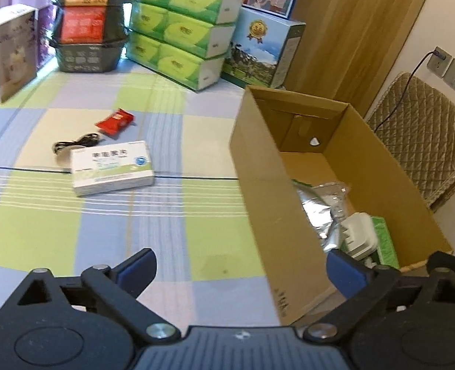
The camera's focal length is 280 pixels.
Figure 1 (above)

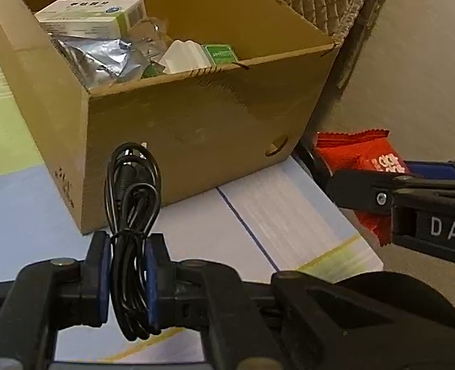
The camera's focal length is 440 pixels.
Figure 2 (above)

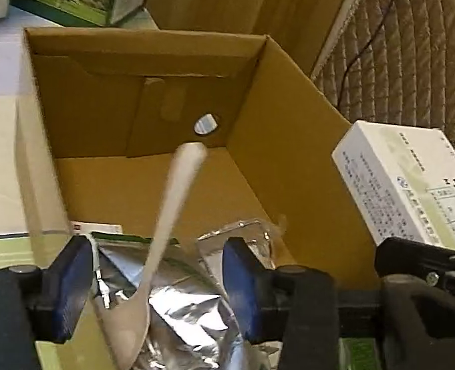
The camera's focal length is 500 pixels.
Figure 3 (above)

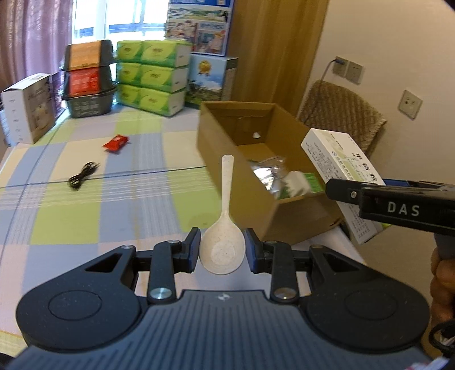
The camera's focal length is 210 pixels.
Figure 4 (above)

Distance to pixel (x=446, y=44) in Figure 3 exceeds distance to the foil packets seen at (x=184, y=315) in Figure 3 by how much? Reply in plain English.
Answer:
The depth of pixel (x=446, y=44) in Figure 3 exceeds that of the foil packets seen at (x=184, y=315) in Figure 3 by 42.6 centimetres.
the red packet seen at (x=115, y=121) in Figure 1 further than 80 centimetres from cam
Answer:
no
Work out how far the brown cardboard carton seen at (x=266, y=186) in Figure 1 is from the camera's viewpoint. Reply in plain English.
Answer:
The brown cardboard carton seen at (x=266, y=186) in Figure 1 lies at roughly 33.6 centimetres from the camera.
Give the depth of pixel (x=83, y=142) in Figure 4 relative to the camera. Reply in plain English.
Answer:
The distance between the lens and pixel (x=83, y=142) in Figure 4 is 48.7 centimetres.
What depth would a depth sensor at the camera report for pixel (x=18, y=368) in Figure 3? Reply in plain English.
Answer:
The depth of pixel (x=18, y=368) in Figure 3 is 6.5 centimetres.
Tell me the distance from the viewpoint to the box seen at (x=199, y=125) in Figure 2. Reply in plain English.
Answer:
Measured from the camera, the box seen at (x=199, y=125) in Figure 2 is 29.0 centimetres away.
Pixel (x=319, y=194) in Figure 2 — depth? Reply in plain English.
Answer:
The depth of pixel (x=319, y=194) in Figure 2 is 40.2 centimetres.
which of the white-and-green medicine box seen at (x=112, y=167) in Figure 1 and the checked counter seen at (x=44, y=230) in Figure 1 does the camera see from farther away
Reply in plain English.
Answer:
Looking at the white-and-green medicine box seen at (x=112, y=167) in Figure 1 and the checked counter seen at (x=44, y=230) in Figure 1, the one further back is the white-and-green medicine box.
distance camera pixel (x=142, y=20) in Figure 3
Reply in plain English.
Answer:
The depth of pixel (x=142, y=20) in Figure 3 is 64.0 centimetres.
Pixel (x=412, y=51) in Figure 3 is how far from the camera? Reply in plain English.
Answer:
Pixel (x=412, y=51) in Figure 3 appears at a camera distance of 76.2 centimetres.
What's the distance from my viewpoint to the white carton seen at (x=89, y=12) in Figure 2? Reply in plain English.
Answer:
The z-distance from the camera to the white carton seen at (x=89, y=12) in Figure 2 is 41.6 centimetres.
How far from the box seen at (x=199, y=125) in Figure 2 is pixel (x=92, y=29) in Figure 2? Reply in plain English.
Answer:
The distance separating pixel (x=92, y=29) in Figure 2 and the box seen at (x=199, y=125) in Figure 2 is roughly 19.8 centimetres.
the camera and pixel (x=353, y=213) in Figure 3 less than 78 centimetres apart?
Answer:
yes
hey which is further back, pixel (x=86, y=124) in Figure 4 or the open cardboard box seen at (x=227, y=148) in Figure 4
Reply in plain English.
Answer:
Of the pair pixel (x=86, y=124) in Figure 4 and the open cardboard box seen at (x=227, y=148) in Figure 4, the one farther out is pixel (x=86, y=124) in Figure 4.
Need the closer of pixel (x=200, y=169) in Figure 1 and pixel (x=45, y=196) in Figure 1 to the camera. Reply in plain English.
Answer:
Between pixel (x=200, y=169) in Figure 1 and pixel (x=45, y=196) in Figure 1, the one that comes first in depth is pixel (x=45, y=196) in Figure 1.
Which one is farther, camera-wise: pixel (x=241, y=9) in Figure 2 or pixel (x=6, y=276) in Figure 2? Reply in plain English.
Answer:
Of the pair pixel (x=241, y=9) in Figure 2 and pixel (x=6, y=276) in Figure 2, the one farther out is pixel (x=241, y=9) in Figure 2.
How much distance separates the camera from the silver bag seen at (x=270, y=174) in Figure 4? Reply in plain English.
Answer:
The distance between the lens and the silver bag seen at (x=270, y=174) in Figure 4 is 39.9 centimetres.
